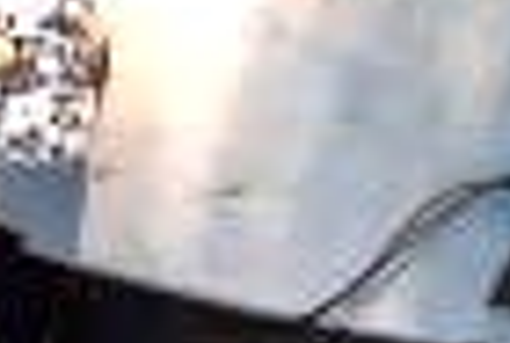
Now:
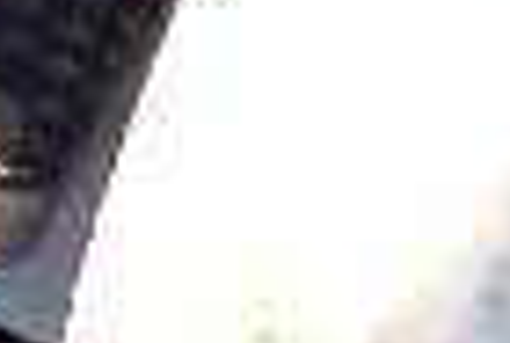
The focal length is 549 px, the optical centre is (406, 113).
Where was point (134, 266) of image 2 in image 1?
out of view
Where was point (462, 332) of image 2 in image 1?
[324, 154]
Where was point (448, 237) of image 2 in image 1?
[282, 44]
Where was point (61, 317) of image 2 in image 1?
out of view
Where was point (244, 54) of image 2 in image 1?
out of view
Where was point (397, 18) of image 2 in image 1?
out of view
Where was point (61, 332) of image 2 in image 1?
out of view
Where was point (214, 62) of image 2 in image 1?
out of view
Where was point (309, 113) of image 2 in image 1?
out of view
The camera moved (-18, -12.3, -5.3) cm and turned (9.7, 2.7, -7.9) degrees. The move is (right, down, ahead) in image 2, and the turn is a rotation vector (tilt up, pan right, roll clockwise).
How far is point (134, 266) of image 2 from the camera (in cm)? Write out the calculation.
Same point in image 1: out of view, so can't triangulate
Depth by eye ≈ 42.8 cm
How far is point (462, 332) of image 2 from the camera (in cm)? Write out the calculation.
Same point in image 1: (324, 154)
Lens distortion: too large to triangulate
Depth by eye ≈ 59.3 cm
